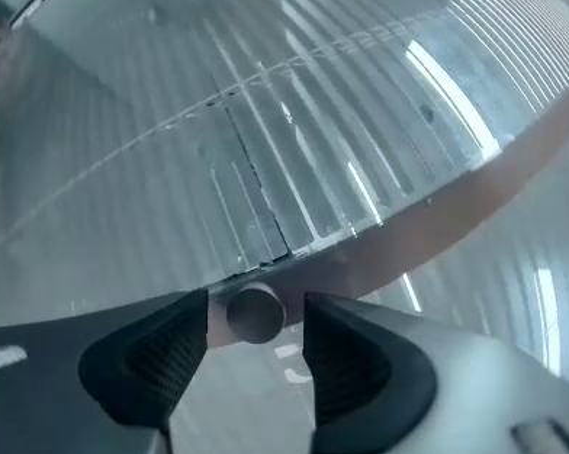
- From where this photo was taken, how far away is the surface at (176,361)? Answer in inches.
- I'd estimate 3.0 in.
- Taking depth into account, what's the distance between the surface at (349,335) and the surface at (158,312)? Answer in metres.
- Close to 0.063 m.
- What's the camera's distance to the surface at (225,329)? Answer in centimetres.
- I'd say 12.7 cm.
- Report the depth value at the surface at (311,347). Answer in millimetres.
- 92 mm, roughly.
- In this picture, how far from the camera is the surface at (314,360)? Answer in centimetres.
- Maybe 9.0 cm.
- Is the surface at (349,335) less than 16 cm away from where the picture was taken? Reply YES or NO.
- YES.
